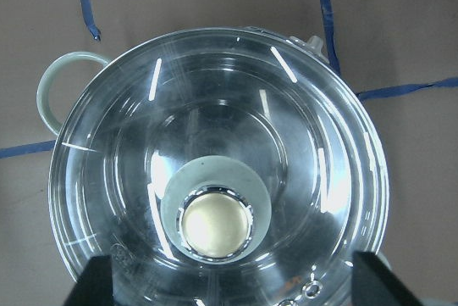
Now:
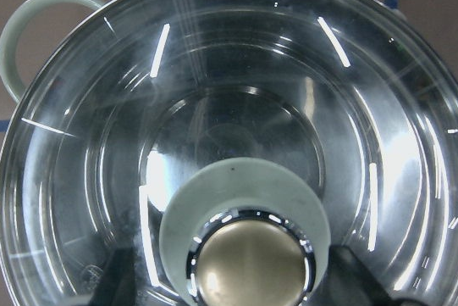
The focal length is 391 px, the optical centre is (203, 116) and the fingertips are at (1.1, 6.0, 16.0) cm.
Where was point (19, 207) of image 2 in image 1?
[65, 206]
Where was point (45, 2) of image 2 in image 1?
[66, 61]
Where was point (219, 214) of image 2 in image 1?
[194, 191]
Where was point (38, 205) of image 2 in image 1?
[76, 203]
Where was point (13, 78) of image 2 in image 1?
[49, 116]
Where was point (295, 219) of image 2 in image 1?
[244, 192]
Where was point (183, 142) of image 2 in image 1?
[176, 147]
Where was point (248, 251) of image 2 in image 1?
[214, 212]
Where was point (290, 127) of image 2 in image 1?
[256, 128]
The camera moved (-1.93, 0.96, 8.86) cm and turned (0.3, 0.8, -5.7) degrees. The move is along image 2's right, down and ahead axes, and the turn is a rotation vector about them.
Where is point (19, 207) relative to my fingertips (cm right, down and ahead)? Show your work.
Match in image 1: (65, 206)
Lens distortion: small
Without the rotation = (65, 206) rotated by (-0.3, -0.8, 5.7) degrees = (50, 194)
Parallax in x = 50 - 19 = 31 px
Pixels from centre = 50 - 203 = -153 px
Depth = (focal length * move right - pixels from centre * move ahead) / parallax = (391 * (-1.93) - (-153) * 8.86) / 31 = (-754.63 - (-1355.58)) / 31 = 600.95 / 31 = 19.4 cm
Right of the camera = (x - centre x) * depth / focal length = (19 - 203) * 19.4 / 391 = -9.1 cm
Down from the camera = (y - centre y) * depth / focal length = (207 - 116) * 19.4 / 391 = 4.5 cm
From the fingertips = (right, down, depth) - fingertips = (-9.1, 4.5, 19.4) - (1.1, 6.0, 16.0) = (-10.2, -1.5, 3.4) cm
Between the fingers? no
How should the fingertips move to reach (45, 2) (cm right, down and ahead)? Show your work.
Match in image 1: (66, 61)
Lens distortion: small
Without the rotation = (66, 61) rotated by (-0.3, -0.8, 5.7) degrees = (66, 49)
Parallax in y = 49 - 2 = 47 px
Pixels from centre = 49 - 116 = -67 px
Depth = (focal length * move down - pixels from centre * move ahead) / parallax = (391 * 0.96 - (-67) * 8.86) / 47 = (375.36 - (-593.62)) / 47 = 968.98 / 47 = 20.6 cm
Right of the camera = (x - centre x) * depth / focal length = (45 - 203) * 20.6 / 391 = -8.3 cm
Down from the camera = (y - centre y) * depth / focal length = (2 - 116) * 20.6 / 391 = -6.0 cm
From the fingertips = (right, down, depth) - fingertips = (-8.3, -6.0, 20.6) - (1.1, 6.0, 16.0) = (-9.4, -12.0, 4.6) cm
Between the fingers? no
